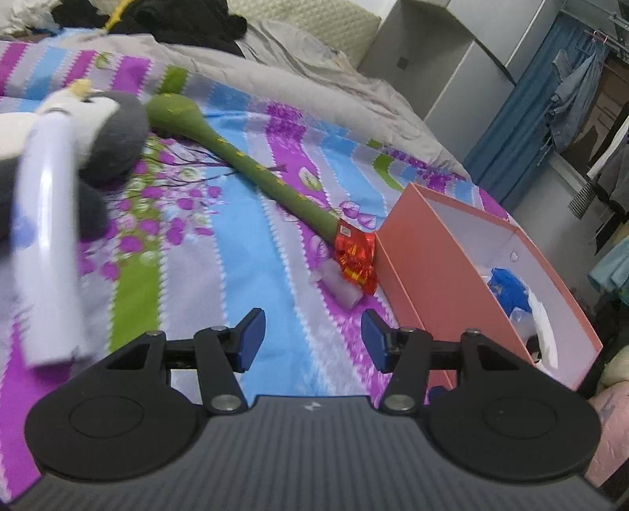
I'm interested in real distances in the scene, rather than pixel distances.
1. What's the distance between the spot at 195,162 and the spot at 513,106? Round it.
259 cm.
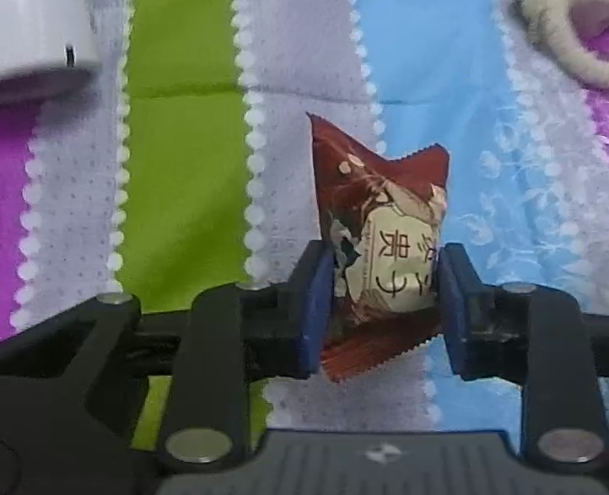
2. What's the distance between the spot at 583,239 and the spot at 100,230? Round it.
19 cm.
